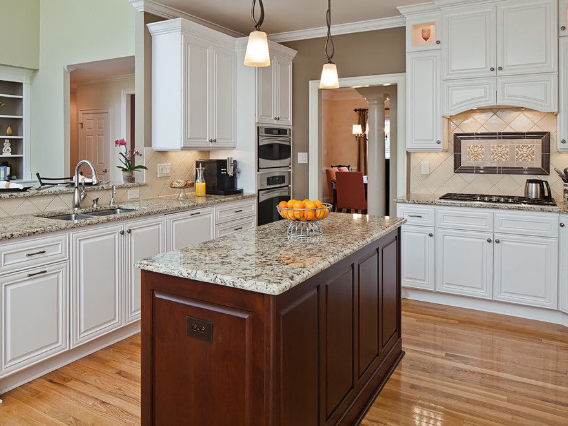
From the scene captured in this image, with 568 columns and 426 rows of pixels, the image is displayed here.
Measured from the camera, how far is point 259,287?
5.24 feet

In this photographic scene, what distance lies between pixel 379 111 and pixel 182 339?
5868 mm

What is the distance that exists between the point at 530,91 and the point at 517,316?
1874 mm

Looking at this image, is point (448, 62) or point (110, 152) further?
point (110, 152)

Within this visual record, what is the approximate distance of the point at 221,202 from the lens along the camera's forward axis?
4405 mm

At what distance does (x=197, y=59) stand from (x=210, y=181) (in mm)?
1167

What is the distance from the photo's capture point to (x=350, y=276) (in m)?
2.30

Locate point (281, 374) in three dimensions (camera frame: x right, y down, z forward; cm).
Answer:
(-1, 56, 165)

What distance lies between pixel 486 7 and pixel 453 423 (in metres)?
3.36

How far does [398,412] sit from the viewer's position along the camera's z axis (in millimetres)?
2499

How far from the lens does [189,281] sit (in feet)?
5.85

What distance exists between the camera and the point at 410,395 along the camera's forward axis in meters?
2.67

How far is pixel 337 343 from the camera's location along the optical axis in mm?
2155

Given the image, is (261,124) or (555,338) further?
(261,124)

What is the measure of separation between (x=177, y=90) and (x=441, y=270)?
112 inches

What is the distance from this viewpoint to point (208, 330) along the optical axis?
1751mm

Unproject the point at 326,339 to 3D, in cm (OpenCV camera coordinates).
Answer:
(18, 54, 203)

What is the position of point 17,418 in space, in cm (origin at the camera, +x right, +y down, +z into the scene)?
(-138, 106, 245)

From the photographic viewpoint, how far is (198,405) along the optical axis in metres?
1.80

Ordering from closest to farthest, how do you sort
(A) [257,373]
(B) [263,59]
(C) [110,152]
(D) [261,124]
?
(A) [257,373] → (B) [263,59] → (D) [261,124] → (C) [110,152]

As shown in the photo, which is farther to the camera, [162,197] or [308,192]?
[308,192]

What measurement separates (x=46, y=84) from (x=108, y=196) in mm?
3688

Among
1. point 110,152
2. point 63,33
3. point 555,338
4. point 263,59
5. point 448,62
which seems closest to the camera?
point 263,59
